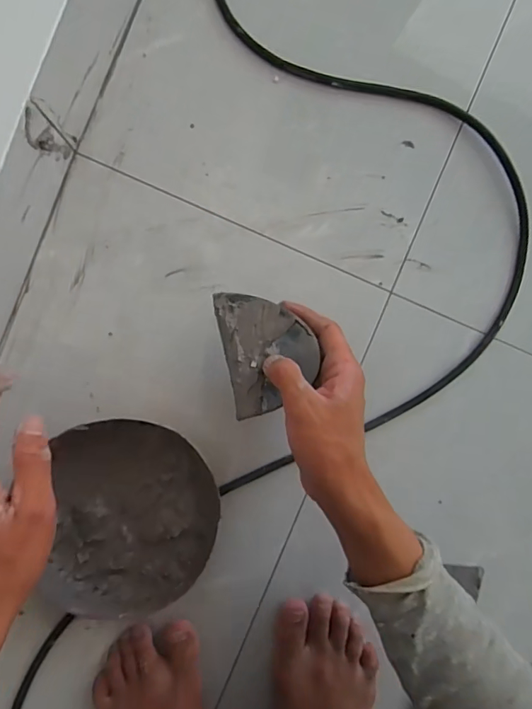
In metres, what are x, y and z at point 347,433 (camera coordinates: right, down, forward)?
(0.056, 0.055, 0.325)

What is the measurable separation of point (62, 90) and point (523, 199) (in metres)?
0.41

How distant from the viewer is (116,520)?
16.56 inches

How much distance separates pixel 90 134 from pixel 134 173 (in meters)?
0.05

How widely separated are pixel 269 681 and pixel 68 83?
1.852 ft

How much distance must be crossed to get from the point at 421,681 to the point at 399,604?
0.05 meters

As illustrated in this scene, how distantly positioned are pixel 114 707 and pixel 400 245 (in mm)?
501

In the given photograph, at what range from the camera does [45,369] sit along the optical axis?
1.359ft

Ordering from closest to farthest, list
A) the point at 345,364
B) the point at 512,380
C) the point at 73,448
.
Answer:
the point at 345,364 → the point at 73,448 → the point at 512,380

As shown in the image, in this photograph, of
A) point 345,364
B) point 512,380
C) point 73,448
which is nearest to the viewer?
point 345,364

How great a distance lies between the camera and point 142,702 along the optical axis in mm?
417

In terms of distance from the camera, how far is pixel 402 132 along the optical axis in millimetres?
434

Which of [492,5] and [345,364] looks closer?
[345,364]

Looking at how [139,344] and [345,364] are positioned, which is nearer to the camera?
[345,364]

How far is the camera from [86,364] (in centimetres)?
42.1

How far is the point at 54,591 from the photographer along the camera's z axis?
0.41m

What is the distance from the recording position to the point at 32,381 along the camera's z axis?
16.25 inches

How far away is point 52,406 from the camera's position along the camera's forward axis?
0.41 m

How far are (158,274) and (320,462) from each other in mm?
223

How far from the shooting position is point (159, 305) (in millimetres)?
425

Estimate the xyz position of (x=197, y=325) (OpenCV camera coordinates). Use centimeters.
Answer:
(-6.3, -2.6, 43.1)

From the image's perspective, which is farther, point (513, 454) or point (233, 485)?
point (513, 454)

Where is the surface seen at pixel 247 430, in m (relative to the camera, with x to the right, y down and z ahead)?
(-0.017, 0.070, 0.432)
